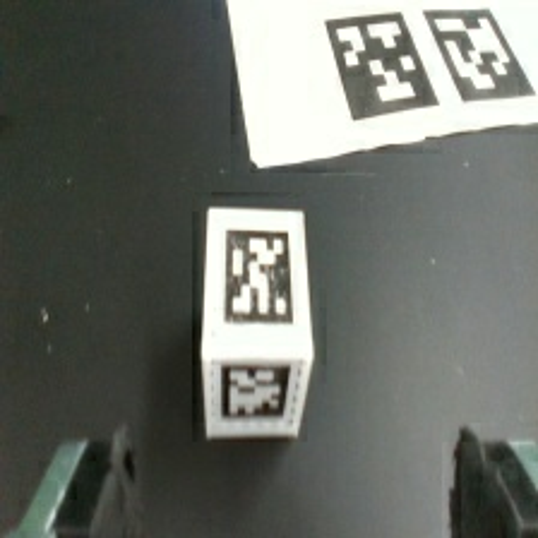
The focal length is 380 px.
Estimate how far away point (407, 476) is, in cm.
12.5
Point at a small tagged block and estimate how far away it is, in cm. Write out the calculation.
Location: (255, 335)
Edge pixels: (205, 323), (311, 323)
Size in pixels = 311 - 205 = 106 px
Actual size ≈ 3.0 cm
Depth = focal length · actual size / size in pixels = 380 · 3.0 / 106 = 10.8 cm
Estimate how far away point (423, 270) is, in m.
0.157
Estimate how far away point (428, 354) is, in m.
0.143
